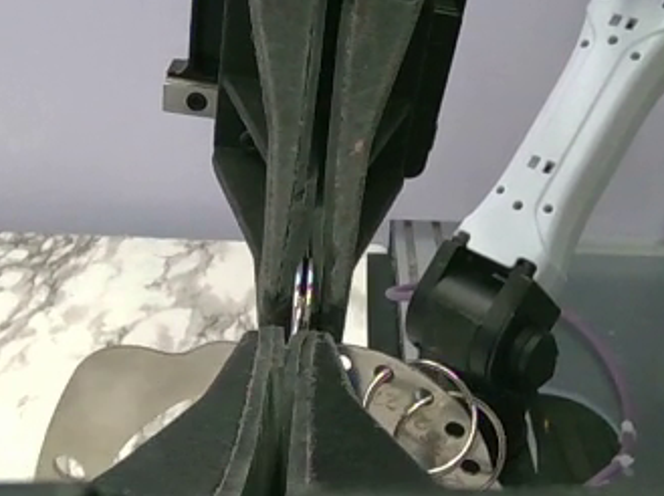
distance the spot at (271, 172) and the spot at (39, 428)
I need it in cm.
The actual distance between the spot at (271, 172) and the spot at (39, 428) is close to 46.5 cm.
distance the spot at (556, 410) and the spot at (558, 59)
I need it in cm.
The actual distance between the spot at (556, 410) and the spot at (558, 59) is close to 33.3 cm.
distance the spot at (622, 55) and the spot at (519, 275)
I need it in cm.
The actual distance between the spot at (622, 55) and the spot at (519, 275) is close to 14.9 cm.
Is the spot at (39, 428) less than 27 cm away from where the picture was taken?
no
